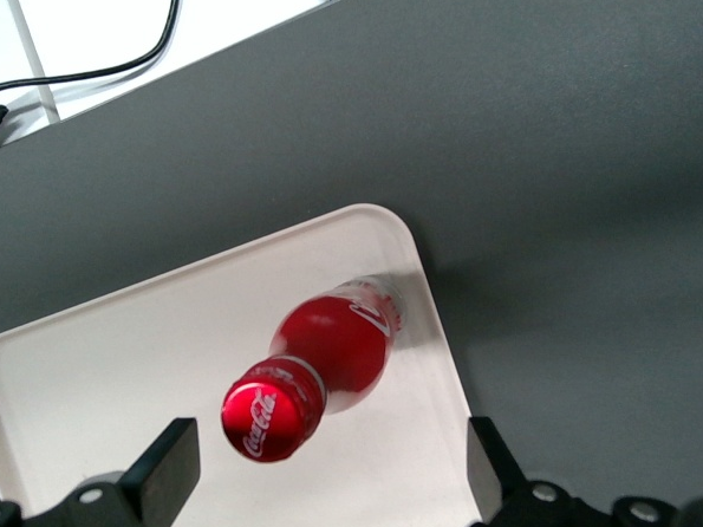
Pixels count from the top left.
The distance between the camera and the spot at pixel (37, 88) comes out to 0.356 metres.
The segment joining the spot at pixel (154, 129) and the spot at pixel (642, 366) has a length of 0.362 metres.
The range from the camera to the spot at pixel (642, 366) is 0.279 metres.
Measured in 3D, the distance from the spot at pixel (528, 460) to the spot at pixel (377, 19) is 0.304 metres.
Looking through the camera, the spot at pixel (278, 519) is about 0.325 metres away.
